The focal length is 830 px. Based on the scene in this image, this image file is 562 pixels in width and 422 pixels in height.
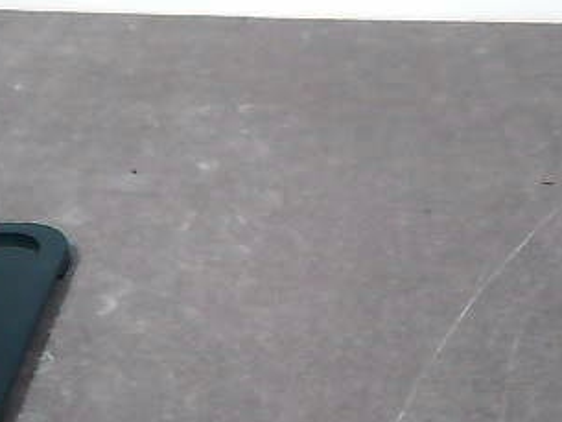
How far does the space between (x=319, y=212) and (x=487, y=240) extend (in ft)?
0.27

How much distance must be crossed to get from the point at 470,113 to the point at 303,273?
0.22 meters

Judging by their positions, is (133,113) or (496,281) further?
(133,113)

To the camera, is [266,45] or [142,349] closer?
[142,349]

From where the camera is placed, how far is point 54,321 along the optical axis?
0.34 metres

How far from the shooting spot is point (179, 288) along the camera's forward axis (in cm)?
36.2

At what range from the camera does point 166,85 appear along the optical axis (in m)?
0.57

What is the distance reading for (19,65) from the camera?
1.967 feet

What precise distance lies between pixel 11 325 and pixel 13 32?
39.3 centimetres

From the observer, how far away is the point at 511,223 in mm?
420

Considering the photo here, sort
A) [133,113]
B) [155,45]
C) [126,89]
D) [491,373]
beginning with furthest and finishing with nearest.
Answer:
[155,45] > [126,89] > [133,113] > [491,373]

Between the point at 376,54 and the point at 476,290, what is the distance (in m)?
0.31

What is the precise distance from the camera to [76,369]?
0.31m

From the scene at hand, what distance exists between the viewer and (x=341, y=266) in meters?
0.38

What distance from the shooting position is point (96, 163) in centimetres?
46.7

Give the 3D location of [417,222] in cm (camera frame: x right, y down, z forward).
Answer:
(6.8, 0.6, 41.9)

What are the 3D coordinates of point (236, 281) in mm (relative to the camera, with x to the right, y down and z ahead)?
(-20, 31, 368)

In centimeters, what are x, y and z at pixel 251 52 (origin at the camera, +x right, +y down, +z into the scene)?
(-2.2, -11.9, 63.5)

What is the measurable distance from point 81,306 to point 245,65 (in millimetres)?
307

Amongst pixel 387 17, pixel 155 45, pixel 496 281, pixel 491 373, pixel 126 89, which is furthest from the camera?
pixel 387 17

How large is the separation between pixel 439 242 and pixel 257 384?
13.6 centimetres

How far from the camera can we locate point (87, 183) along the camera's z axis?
0.45m

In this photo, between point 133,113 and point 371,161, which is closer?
point 371,161
